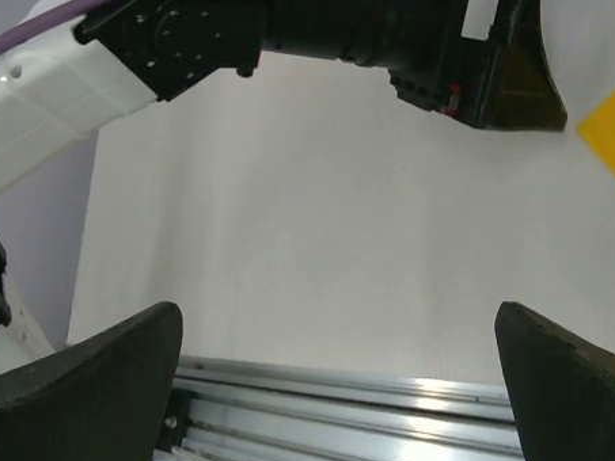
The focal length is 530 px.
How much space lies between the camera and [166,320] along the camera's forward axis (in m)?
0.137

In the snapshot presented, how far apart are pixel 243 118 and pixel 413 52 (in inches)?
13.88

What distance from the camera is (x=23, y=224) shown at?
89.1 cm

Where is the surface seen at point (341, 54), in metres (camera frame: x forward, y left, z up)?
(0.321, -0.021, 0.106)

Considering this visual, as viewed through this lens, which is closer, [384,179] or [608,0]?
[608,0]

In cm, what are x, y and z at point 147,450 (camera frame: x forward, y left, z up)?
(12.5, 3.7, -5.1)

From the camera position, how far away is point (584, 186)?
363 millimetres

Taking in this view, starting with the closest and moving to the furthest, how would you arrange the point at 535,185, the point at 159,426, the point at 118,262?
the point at 159,426, the point at 535,185, the point at 118,262

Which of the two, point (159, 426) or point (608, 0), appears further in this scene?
point (608, 0)

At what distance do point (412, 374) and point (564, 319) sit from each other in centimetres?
13.1

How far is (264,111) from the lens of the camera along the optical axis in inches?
24.50

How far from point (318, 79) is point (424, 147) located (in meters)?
0.168

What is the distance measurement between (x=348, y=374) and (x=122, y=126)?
0.582m

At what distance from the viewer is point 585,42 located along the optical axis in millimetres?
380

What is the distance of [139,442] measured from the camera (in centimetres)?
12.0

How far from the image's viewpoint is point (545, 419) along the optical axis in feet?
0.356

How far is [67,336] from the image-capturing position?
0.855m

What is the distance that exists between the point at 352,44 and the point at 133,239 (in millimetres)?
547

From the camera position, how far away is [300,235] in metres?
0.546

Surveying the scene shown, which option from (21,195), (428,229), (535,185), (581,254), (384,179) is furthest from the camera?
(21,195)

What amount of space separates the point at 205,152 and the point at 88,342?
598 millimetres

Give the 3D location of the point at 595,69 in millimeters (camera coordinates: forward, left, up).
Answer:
(371, -210, 118)

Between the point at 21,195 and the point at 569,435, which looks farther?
the point at 21,195
